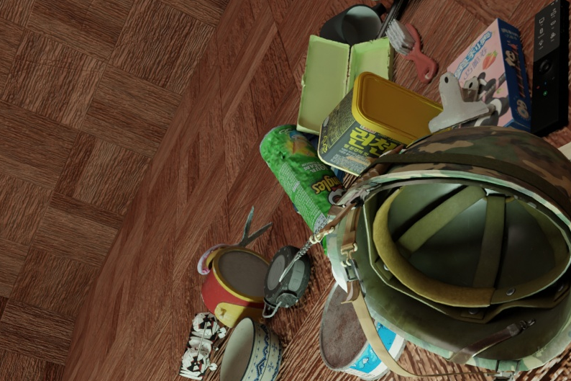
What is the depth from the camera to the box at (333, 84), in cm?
97.1
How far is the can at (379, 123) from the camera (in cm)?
77.5
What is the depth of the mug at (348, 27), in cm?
109.0
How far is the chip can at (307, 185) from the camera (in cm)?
88.5
